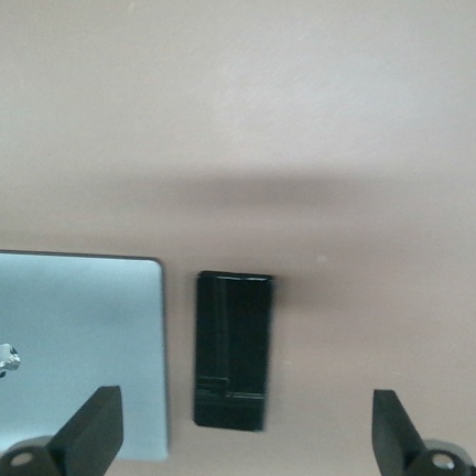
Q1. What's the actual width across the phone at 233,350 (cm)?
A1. Maybe 7.0 cm.

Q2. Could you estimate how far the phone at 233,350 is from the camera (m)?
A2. Around 0.403 m.

